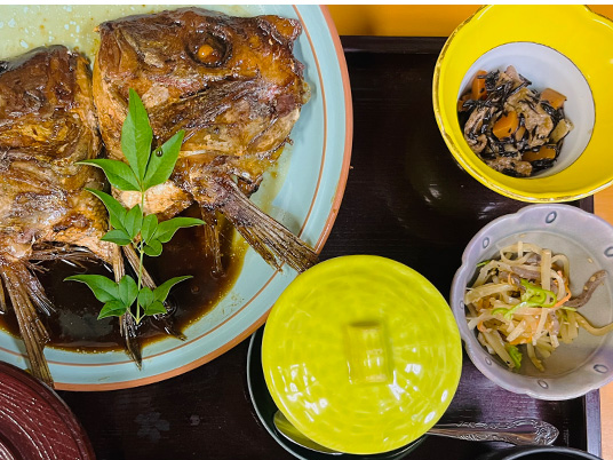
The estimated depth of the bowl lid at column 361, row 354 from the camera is 277 mm.
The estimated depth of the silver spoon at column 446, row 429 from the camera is 362 mm.
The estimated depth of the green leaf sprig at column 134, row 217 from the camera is 323 mm.
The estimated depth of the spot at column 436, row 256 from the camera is 386 mm.
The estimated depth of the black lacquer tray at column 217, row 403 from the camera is 380 mm.
